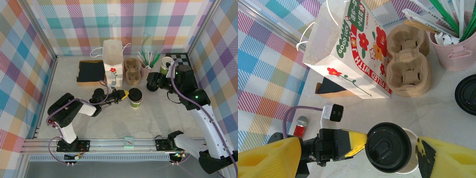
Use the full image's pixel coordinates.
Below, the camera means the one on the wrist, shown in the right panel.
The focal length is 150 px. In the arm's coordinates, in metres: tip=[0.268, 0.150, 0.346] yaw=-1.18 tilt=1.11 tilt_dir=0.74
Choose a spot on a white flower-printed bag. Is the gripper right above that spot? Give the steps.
White flower-printed bag: pixel (349, 48)
Where the gripper would land: (442, 166)
Gap right in the picture: about -0.088 m
Gap up in the picture: about 0.225 m
Picture right, in the arm's axes = (cos(yaw), sin(yaw)) = (cos(-1.18), sin(-1.18)) = (0.381, -0.925)
Picture up, in the arm's axes = (-sin(yaw), cos(yaw)) = (0.925, 0.381)
Move = gap right * picture right + gap up * picture up = -0.088 * (0.381, -0.925) + 0.225 * (0.925, 0.381) = (0.175, 0.167) m
Goal = tip + move = (0.268, 0.150) + (0.175, 0.167) = (0.443, 0.317) m
Distance to move = sqrt(0.175^2 + 0.167^2) = 0.242 m
Lined up (within 0.02 m)? 0.242 >= 0.02, so no
